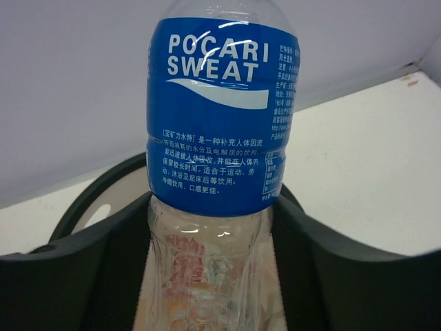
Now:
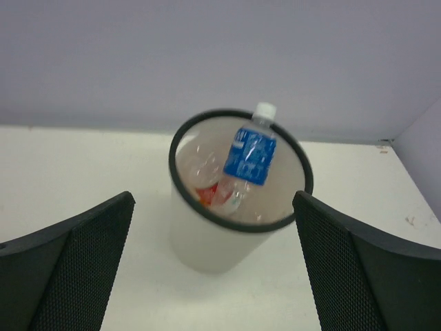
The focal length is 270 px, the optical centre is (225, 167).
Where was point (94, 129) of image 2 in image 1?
[28, 203]
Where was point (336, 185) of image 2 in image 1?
[361, 159]
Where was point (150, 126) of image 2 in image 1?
[98, 169]
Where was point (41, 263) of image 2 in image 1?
on the gripper
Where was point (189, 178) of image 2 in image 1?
hidden
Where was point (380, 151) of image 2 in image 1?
[408, 83]
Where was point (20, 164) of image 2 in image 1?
out of view
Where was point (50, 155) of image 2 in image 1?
out of view
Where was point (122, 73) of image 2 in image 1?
[13, 129]
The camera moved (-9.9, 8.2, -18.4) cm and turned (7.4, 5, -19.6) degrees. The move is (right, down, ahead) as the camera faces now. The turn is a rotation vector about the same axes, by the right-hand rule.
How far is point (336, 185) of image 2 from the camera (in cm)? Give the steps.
Match in image 1: (361, 159)
Lens distortion: small
Corrected for the turn = (361, 159) rotated by (-7.4, -5, 19.6) degrees = (324, 234)
Disparity in y = 234 − 185 = 49 px
Pixels from centre = 234 − 167 = 67 px
Depth = (focal length × move down − pixels from centre × move ahead) ÷ disparity = (270 × 8.2 − 67 × (-18.4)) ÷ 49 = (2214 − (-1232.8)) ÷ 49 = 3446.8 ÷ 49 = 70.3 cm
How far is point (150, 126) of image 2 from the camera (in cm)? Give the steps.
Match in image 1: (98, 169)
Lens distortion: small
Corrected for the turn = (98, 169) rotated by (-7.4, -5, 19.6) degrees = (70, 155)
Disparity in x = 70 − 150 = -80 px
Pixels from centre = 70 − 225 = -155 px
Depth = (focal length × move right − pixels from centre × move ahead) ÷ disparity = (270 × (-9.9) − (-155) × (-18.4)) ÷ (-80) = (-2673 − 2852) ÷ (-80) = -5525 ÷ (-80) = 69.1 cm
